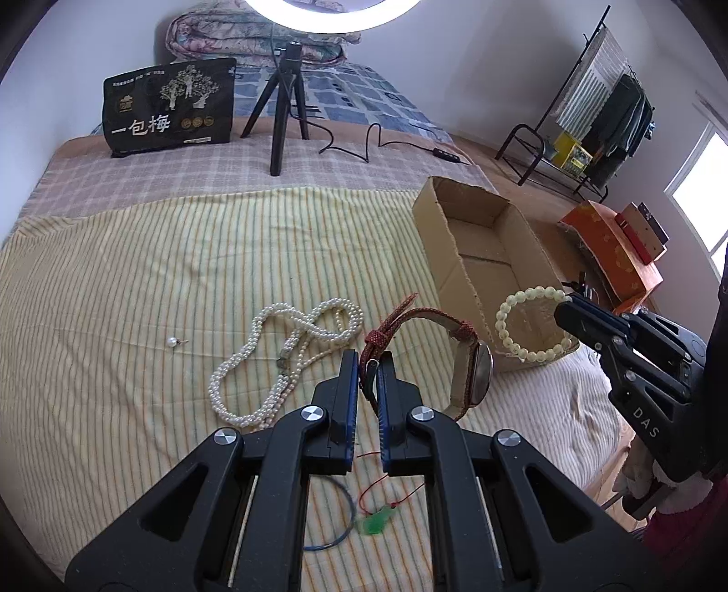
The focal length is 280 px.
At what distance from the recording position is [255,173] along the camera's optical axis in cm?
35.3

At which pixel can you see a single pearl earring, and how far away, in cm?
[173,342], 19.1 cm

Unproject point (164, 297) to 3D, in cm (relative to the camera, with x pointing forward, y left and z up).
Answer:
(21.2, 18.5, -0.9)

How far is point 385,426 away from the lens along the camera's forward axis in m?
0.072

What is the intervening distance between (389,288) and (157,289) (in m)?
0.236

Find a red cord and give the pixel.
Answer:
(393, 505)

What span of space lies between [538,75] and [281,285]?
231.5 cm

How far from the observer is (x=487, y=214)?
0.410 metres

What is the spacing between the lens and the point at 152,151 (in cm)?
31.5

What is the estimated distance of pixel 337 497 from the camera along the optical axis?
0.169 m

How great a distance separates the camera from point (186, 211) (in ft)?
0.891

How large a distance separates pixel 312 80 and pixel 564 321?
3.248ft

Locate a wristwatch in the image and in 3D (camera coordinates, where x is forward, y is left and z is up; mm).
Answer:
(473, 369), at (107, -45, -34)

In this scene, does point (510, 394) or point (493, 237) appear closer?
point (510, 394)

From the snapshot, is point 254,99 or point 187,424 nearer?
point 187,424

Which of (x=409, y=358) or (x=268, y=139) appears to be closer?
(x=409, y=358)

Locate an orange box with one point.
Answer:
(614, 251)

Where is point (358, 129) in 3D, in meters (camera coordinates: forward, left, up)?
(0.523, 0.014, 0.332)

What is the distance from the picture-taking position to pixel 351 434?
0.071 meters

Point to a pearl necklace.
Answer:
[282,355]

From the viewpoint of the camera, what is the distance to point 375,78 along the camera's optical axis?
1.025 meters

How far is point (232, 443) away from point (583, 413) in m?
0.436

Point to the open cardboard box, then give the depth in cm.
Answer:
[455, 255], 27.1 cm
